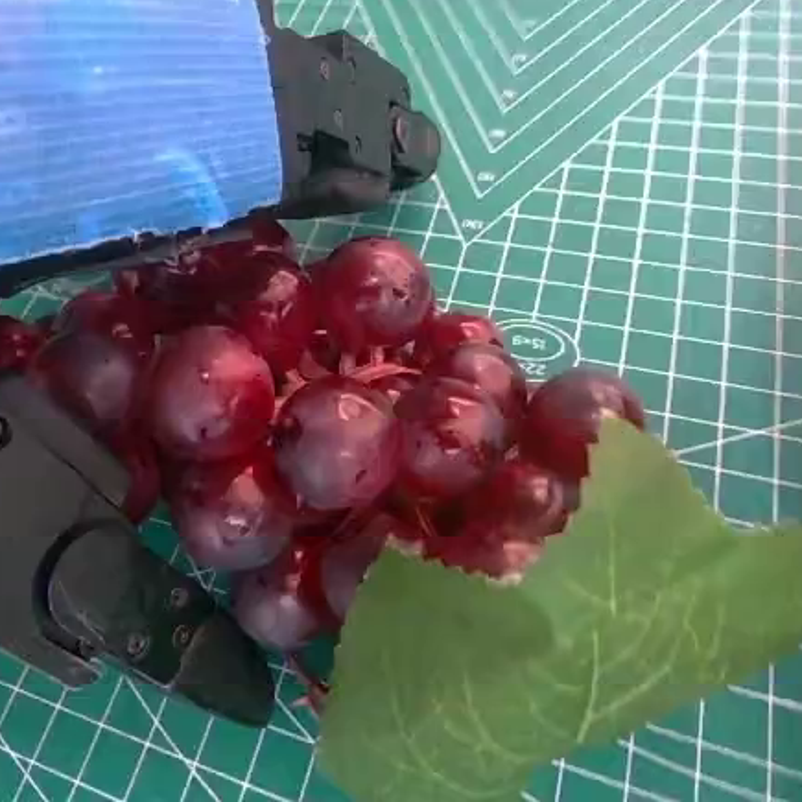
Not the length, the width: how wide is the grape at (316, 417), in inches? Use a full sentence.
Width-wise, the grape at (316, 417) comes in at 0.7 inches.
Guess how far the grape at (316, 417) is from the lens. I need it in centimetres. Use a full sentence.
The grape at (316, 417) sits 10.8 centimetres from the camera.
